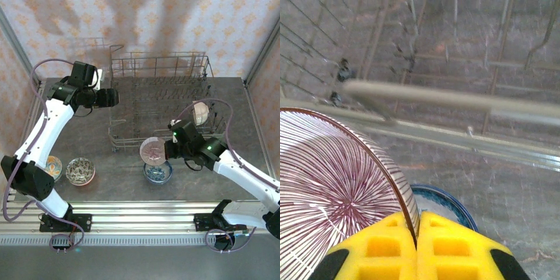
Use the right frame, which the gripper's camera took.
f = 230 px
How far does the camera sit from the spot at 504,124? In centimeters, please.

27.3 cm

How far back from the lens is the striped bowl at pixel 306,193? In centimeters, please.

13.6 cm

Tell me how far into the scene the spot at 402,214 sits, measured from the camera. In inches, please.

3.4 in

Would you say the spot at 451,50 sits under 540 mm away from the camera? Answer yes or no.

yes

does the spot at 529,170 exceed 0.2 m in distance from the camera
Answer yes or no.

yes

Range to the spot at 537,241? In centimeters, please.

24.1 cm

